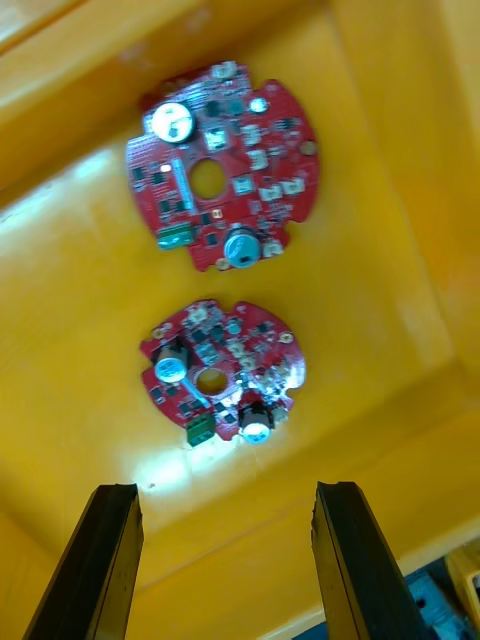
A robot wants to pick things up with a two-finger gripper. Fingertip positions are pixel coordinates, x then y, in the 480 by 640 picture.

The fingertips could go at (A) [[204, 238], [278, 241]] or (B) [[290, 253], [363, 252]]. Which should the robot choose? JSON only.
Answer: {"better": "A", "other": "misses"}

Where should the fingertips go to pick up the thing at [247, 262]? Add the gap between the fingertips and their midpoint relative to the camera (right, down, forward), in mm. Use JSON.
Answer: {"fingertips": [[202, 243], [279, 247]], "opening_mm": 38, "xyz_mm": [5, -32, 195]}

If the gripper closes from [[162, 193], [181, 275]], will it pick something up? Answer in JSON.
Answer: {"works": true}

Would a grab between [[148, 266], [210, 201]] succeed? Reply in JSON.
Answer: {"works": true}

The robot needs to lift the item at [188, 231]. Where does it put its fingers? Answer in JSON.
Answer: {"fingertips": [[171, 203], [182, 265]]}

